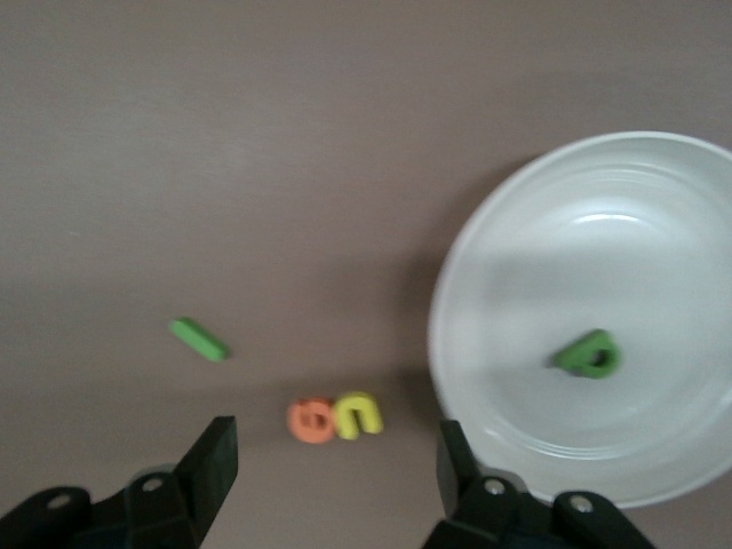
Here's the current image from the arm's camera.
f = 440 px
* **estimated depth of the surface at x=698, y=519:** 10.6 in
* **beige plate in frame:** Y
